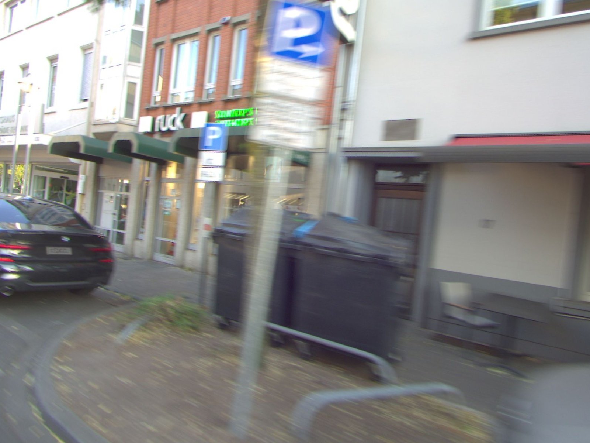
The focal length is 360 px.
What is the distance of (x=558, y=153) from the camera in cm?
337

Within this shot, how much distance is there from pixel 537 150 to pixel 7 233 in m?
6.02

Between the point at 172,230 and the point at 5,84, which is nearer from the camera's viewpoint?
the point at 172,230

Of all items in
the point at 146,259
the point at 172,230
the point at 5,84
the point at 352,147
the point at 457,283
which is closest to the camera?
the point at 457,283

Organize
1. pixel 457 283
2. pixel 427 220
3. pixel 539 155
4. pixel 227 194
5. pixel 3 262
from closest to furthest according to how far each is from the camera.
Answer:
pixel 539 155
pixel 3 262
pixel 457 283
pixel 427 220
pixel 227 194

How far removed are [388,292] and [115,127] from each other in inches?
384

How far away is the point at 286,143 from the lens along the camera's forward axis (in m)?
2.40

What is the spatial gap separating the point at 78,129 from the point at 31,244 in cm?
939

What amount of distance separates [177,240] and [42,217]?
418cm

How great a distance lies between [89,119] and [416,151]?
1082 cm

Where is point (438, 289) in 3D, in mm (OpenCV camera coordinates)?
(2333, 1056, 5745)

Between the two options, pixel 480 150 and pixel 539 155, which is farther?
pixel 480 150

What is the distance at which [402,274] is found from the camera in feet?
11.5

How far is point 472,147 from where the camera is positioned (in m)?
3.81

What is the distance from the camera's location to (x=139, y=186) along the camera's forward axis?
1043 centimetres

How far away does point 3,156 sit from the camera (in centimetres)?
1483

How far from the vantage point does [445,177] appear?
228 inches

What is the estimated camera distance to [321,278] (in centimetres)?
387

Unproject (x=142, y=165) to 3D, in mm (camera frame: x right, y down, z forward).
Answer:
(-4237, -1498, 10462)

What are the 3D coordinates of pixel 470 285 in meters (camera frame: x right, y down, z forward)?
(2.71, 0.95, 5.44)

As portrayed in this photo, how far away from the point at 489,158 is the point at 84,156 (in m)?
11.7

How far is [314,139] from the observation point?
2.46 m

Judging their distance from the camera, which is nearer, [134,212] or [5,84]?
[134,212]
